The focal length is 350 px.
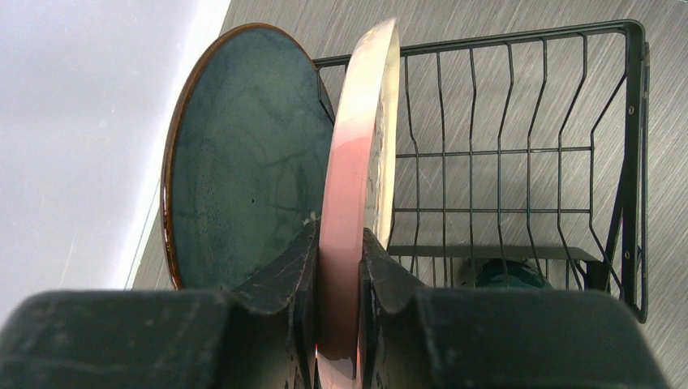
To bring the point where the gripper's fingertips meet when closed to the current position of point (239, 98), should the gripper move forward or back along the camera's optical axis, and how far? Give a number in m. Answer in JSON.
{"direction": "forward", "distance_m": 0.048}

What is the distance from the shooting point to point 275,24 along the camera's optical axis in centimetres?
42.9

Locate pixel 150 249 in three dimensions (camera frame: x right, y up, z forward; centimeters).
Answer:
(-28.9, -7.9, 51.5)

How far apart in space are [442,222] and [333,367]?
0.290m

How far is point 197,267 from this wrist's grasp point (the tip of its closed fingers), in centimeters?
6.8

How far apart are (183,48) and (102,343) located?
1.633ft

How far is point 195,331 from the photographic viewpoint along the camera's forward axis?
0.122 feet

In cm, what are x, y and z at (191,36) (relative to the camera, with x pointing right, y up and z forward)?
(-19.9, 20.5, 44.7)

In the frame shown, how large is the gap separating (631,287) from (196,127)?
0.280 meters

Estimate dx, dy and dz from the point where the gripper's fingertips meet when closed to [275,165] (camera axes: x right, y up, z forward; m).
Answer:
(-0.044, 0.037, 0.086)

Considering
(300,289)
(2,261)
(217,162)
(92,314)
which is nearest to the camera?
(92,314)

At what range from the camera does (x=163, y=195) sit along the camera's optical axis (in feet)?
0.468

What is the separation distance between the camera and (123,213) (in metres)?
0.483

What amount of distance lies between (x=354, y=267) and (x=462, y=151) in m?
0.296

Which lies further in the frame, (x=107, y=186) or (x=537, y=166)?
(x=107, y=186)

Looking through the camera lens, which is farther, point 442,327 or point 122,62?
point 122,62

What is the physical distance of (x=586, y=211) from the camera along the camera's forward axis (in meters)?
0.337

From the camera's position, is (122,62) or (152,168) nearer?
(122,62)

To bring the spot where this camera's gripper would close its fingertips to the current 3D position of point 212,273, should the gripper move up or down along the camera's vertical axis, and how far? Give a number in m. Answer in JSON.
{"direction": "down", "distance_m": 0.022}

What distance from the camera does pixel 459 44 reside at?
0.256 metres

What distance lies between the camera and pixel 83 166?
1.319ft

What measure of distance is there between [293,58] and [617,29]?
0.214 metres

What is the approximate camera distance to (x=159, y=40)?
412 mm

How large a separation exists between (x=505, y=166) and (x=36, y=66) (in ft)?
1.507

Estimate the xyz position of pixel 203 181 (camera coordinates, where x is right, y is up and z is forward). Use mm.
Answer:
(-68, 7, 167)

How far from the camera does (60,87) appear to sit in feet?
1.129

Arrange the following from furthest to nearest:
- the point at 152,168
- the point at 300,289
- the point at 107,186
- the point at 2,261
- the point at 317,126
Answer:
the point at 152,168
the point at 107,186
the point at 2,261
the point at 317,126
the point at 300,289
